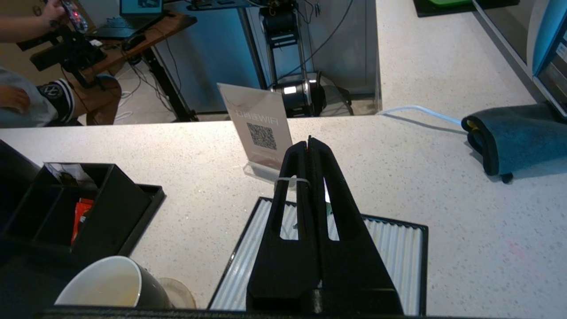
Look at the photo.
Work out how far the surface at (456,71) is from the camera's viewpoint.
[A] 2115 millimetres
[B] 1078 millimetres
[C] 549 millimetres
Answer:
C
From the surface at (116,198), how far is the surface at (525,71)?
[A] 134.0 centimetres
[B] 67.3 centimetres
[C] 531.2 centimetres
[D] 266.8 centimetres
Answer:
B
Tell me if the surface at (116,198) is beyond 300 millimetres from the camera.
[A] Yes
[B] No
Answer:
A
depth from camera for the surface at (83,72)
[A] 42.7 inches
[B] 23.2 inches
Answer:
A
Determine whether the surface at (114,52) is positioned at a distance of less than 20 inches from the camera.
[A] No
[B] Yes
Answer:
A
